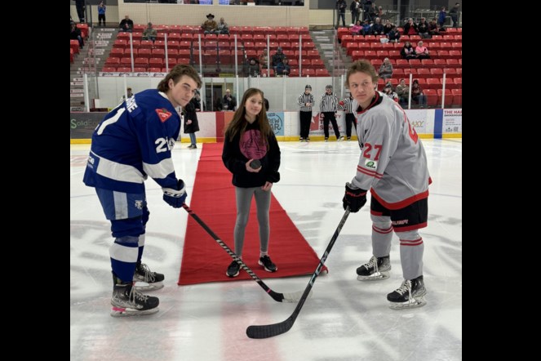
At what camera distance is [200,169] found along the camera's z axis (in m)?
7.11

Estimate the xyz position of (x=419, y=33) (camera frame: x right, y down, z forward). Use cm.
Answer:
(532, -528, 1650)

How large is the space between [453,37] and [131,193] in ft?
55.4

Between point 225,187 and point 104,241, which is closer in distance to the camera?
point 104,241

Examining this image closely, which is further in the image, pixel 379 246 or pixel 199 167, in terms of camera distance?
pixel 199 167

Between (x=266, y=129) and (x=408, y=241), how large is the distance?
1.16 metres

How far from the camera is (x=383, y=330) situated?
7.75ft

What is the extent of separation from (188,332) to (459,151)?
27.8 ft

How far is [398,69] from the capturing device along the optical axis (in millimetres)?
14381

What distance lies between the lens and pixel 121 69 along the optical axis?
12.6 m

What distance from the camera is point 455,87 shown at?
12.3m

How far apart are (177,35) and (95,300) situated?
11864mm

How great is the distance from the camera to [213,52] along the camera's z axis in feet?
39.5

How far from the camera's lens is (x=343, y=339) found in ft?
7.45

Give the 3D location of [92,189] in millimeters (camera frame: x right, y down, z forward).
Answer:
(-2235, 118, 5765)

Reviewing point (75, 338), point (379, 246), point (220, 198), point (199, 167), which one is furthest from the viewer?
point (199, 167)

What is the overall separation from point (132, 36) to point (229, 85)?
3742 mm

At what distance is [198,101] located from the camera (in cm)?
1126

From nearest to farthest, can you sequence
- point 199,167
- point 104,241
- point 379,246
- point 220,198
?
point 379,246 < point 104,241 < point 220,198 < point 199,167

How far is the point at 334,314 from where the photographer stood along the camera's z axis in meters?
2.55

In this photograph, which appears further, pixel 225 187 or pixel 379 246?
pixel 225 187

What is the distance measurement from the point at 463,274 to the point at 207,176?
18.4ft

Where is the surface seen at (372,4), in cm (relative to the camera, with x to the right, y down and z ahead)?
(379, -653, 1707)
